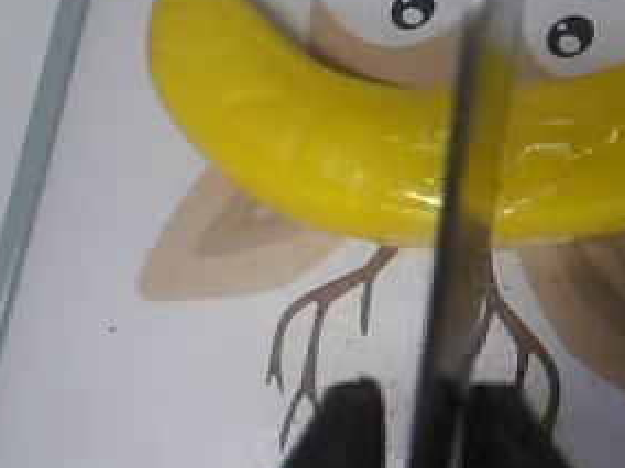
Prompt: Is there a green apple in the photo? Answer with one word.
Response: No

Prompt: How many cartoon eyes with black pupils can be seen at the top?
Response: Two eyes

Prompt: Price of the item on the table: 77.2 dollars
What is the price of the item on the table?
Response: The item on the table costs 77.2 dollars.

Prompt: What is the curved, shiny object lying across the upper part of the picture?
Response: A yellow banana

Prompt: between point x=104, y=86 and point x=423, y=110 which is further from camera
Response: Point x=104, y=86.

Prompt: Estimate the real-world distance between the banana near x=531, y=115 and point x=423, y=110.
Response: Approximately 0.023 m.

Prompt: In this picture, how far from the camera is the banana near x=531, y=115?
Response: Approximately 0.217 m.

